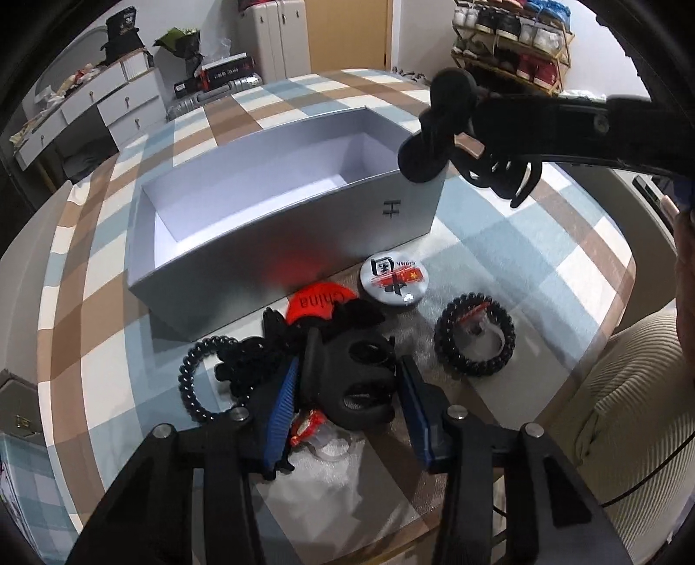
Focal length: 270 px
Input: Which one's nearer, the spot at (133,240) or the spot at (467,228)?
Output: The spot at (133,240)
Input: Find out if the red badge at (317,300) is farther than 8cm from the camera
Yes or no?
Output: Yes
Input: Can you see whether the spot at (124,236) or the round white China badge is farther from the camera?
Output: The spot at (124,236)
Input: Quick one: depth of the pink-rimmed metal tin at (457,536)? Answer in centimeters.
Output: No pink-rimmed metal tin visible
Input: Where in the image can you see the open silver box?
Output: (269,226)
